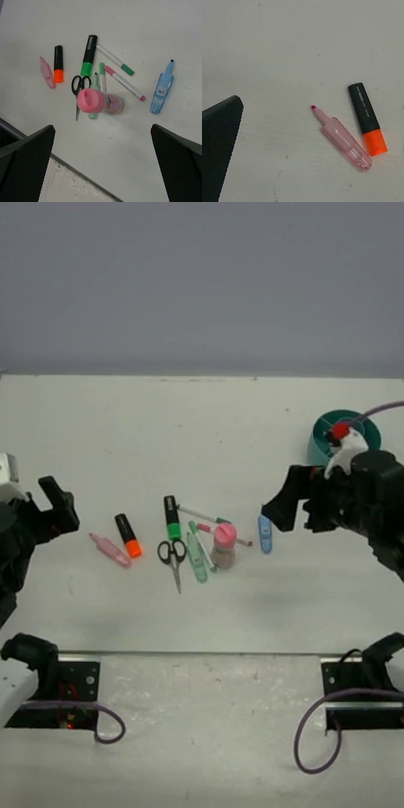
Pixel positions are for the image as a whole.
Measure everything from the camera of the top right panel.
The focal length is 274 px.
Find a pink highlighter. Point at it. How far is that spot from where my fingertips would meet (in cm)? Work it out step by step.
Where the fingertips would meet: pixel (319, 113), depth ≈ 14.8 cm
Pink highlighter: pixel (342, 137), depth ≈ 36.7 cm
Ahead = object depth - fingertip depth = 36.7 - 14.8 = 21.9 cm
Right of the fingertips ≈ 1.8 cm
Down from the fingertips ≈ 6.8 cm
Total distance = √(ahead² + right² + down²) = √(21.9² + 1.8² + 6.8²) = 23.0 cm
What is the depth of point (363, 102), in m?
0.39
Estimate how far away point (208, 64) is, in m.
0.38
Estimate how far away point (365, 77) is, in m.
0.42
